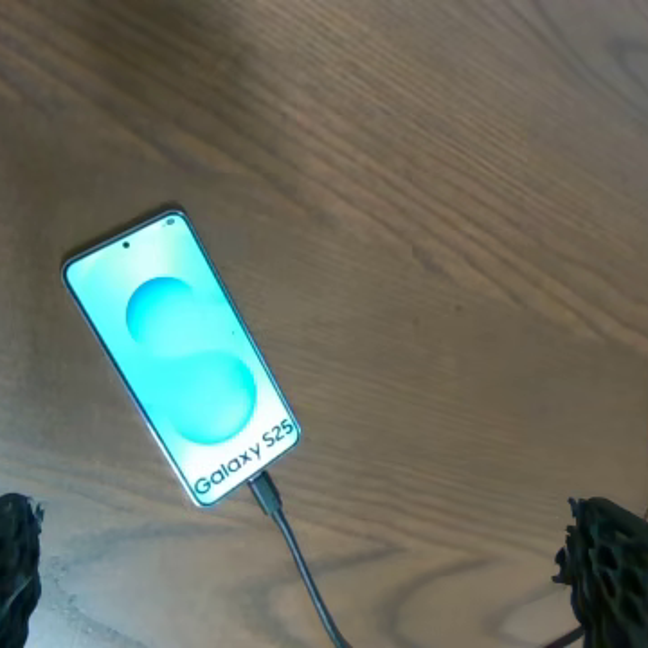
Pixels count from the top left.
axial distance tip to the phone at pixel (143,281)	20.2 cm
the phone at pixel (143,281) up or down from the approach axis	Down
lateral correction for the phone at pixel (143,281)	Left
